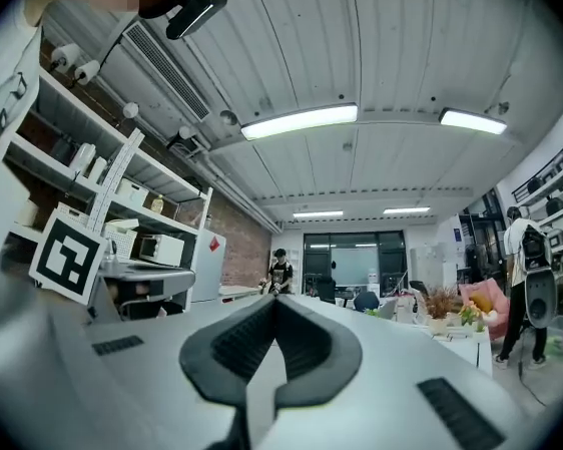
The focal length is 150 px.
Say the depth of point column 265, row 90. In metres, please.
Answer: 1.3 m from the camera.
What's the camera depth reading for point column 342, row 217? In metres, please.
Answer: 4.7 m, roughly.
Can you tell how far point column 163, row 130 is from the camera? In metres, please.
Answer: 1.4 m or so.
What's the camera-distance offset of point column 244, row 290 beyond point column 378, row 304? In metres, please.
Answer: Approximately 0.5 m.
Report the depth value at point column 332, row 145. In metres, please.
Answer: Looks like 2.0 m.
